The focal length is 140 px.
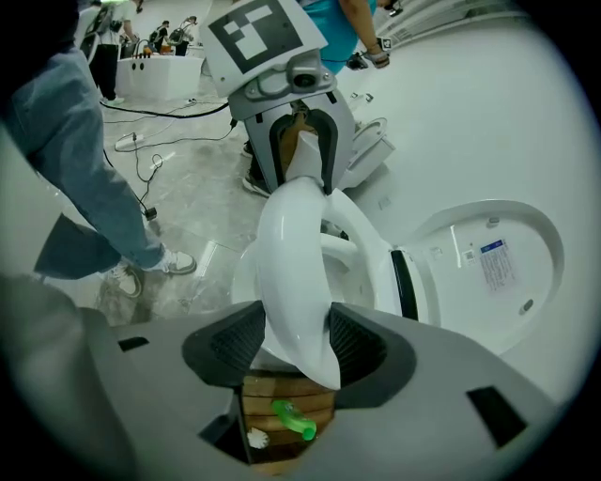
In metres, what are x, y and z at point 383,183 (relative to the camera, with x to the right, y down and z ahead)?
(0.621, -0.368, 0.906)

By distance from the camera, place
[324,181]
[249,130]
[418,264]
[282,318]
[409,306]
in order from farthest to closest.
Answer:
[418,264] > [409,306] > [324,181] > [249,130] > [282,318]

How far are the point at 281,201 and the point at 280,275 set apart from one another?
67mm

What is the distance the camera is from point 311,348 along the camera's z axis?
10.0 cm

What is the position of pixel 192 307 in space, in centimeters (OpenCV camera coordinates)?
(-44.2, 30.7, 48.0)

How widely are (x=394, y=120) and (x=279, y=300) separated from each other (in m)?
1.73

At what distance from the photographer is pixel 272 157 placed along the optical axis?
0.14 metres

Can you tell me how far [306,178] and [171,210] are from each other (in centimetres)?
83.5

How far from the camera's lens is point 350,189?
127.9cm

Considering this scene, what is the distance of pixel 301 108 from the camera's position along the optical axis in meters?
0.12

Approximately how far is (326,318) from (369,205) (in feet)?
3.41

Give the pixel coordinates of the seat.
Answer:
[292,263]

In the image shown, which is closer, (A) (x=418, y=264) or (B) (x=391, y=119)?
(A) (x=418, y=264)

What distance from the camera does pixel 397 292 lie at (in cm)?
34.4

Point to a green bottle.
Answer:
(292, 420)

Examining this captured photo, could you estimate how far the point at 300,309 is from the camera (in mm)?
101

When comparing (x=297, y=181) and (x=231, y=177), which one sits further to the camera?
(x=231, y=177)

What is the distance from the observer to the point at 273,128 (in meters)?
0.12

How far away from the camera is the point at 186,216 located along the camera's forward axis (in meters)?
0.65
